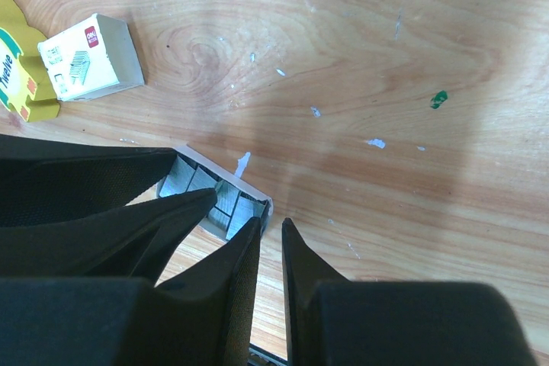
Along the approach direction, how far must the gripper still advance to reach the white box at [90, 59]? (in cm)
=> Roughly 6.5 centimetres
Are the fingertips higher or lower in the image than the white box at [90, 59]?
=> Lower
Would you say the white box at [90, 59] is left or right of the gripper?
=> Left
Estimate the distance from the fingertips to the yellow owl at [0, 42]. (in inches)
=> Roughly 7.5 inches
